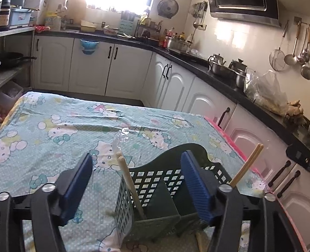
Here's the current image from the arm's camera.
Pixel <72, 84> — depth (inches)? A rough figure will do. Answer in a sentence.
In this image, the depth of pixel <72, 84> is roughly 61 inches.
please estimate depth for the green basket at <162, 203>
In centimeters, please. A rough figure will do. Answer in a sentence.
Seen from the camera, the green basket at <162, 203> lies at a depth of 22 centimeters.
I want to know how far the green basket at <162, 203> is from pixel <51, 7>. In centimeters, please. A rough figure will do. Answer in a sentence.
Measured in 3D, the distance from the green basket at <162, 203> to pixel <51, 7> is 227 centimeters.
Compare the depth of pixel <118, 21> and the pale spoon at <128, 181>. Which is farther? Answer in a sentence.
Of pixel <118, 21> and the pale spoon at <128, 181>, the one farther from the camera is pixel <118, 21>.
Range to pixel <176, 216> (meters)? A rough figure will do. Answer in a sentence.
The estimated depth of pixel <176, 216> from the camera is 0.18 meters.
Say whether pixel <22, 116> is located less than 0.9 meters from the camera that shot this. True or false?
true
